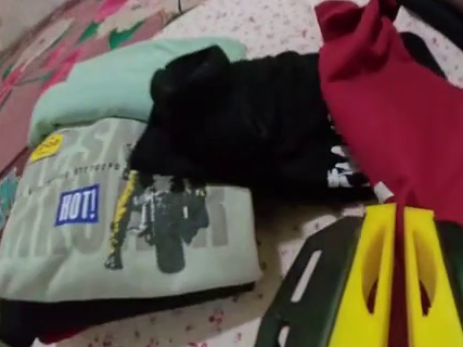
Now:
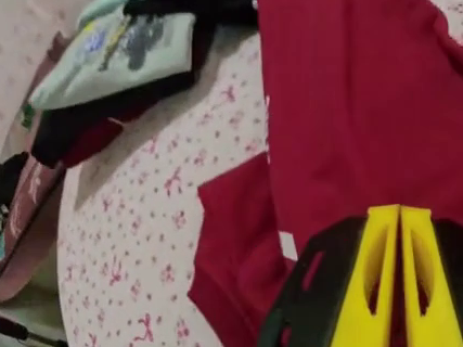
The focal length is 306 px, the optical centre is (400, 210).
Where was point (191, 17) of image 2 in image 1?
[247, 196]
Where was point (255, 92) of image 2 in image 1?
hidden
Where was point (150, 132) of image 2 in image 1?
[184, 332]
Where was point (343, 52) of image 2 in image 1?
out of view
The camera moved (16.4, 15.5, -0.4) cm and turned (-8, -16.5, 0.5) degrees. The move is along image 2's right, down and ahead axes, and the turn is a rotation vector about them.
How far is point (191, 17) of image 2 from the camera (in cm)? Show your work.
Same point in image 1: (247, 196)
Lens distortion: too large to triangulate
Depth by eye: about 23.0 cm
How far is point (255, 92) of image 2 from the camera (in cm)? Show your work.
Same point in image 1: hidden, so can't triangulate
Depth by eye: about 23.9 cm
